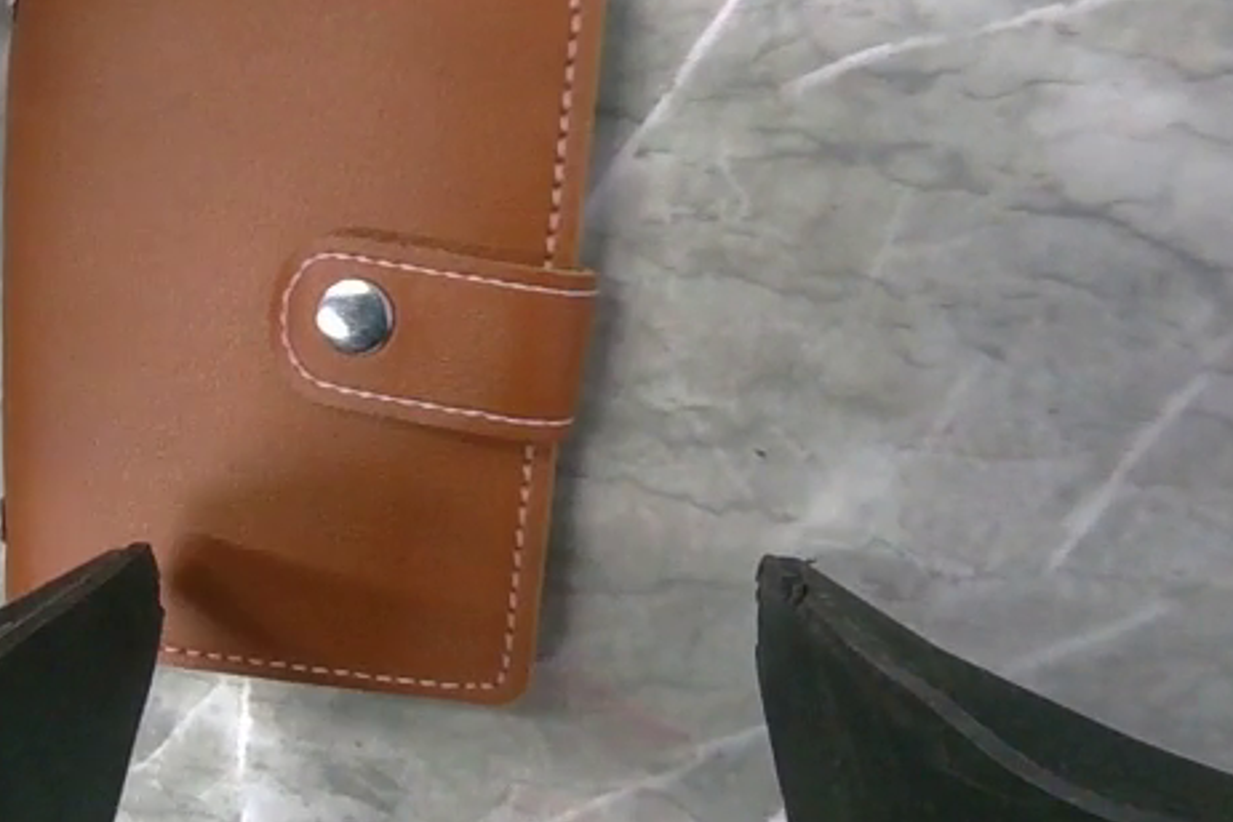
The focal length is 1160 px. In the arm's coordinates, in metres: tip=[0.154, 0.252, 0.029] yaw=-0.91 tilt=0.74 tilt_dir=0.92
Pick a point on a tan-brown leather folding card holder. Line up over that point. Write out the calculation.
Tan-brown leather folding card holder: pixel (302, 57)
Spot straight below the gripper: (459, 566)
Error right in the picture ≈ -0.020 m
Error up in the picture ≈ 0.066 m
Picture right, in the arm's axes = (cos(yaw), sin(yaw)) = (cos(-0.91), sin(-0.91)) = (0.614, -0.790)
Picture up, in the arm's axes = (-sin(yaw), cos(yaw)) = (0.790, 0.614)
Move = error right · picture right + error up · picture up = -0.020 · (0.614, -0.790) + 0.066 · (0.790, 0.614) = (0.040, 0.056) m
New position = tip + move = (0.154, 0.252) + (0.040, 0.056) = (0.194, 0.308) m
Length of the move = √(0.040² + 0.056²) = 0.069 m
Lined up already (within 0.02 m)? 0.069 ≥ 0.02, so no
